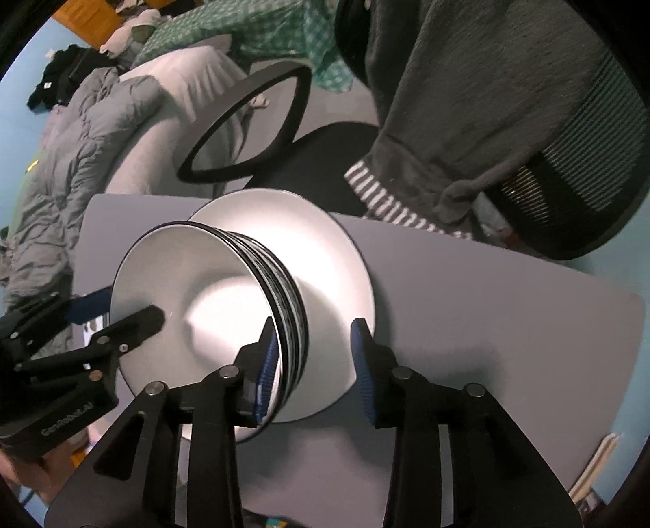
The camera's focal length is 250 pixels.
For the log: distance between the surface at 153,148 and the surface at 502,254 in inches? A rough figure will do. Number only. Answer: 33
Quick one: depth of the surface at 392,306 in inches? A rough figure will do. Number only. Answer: 7
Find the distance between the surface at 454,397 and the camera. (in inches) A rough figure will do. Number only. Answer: 3
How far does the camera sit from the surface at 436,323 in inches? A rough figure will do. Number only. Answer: 7
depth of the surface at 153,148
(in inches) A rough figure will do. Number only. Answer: 23
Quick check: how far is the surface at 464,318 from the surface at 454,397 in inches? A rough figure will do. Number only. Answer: 5
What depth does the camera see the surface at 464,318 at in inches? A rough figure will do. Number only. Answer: 7
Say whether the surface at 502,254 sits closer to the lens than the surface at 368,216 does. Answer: yes
